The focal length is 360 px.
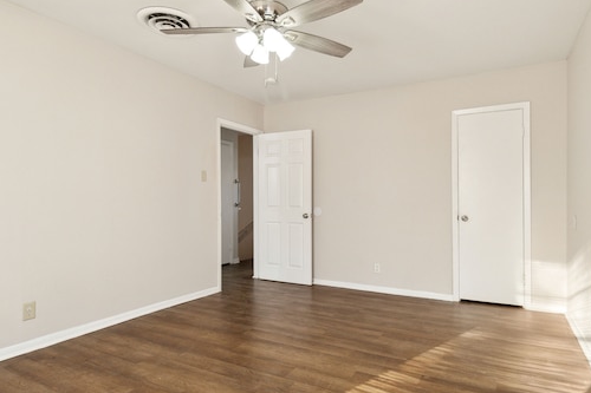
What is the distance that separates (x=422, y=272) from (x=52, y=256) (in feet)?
12.2

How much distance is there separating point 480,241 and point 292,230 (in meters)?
2.33

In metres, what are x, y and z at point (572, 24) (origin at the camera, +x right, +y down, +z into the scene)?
(2.22, -1.37, 2.88)

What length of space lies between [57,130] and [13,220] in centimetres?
78

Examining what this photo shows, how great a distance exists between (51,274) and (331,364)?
90.8 inches

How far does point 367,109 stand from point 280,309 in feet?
8.84

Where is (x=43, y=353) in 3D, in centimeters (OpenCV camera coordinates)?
(-189, 119, 268)

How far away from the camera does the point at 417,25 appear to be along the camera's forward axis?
2936 millimetres

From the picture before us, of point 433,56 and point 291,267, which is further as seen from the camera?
point 291,267

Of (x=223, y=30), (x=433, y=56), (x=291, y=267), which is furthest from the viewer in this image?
(x=291, y=267)

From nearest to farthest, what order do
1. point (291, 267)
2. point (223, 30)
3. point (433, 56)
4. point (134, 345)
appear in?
point (223, 30) < point (134, 345) < point (433, 56) < point (291, 267)

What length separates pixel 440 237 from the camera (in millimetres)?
4124

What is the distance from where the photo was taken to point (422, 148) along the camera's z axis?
426 centimetres

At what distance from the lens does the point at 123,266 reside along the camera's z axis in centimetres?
341

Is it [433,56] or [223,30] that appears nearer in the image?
[223,30]

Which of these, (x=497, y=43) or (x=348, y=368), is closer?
(x=348, y=368)

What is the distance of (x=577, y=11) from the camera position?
2.70 metres

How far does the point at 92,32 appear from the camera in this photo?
318cm

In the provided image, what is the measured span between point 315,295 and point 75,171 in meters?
2.81

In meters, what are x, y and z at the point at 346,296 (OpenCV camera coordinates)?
(0.62, 1.21, 4.25)

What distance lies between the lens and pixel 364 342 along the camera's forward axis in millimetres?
2815

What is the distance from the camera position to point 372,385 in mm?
2135

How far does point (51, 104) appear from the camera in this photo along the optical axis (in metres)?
2.92
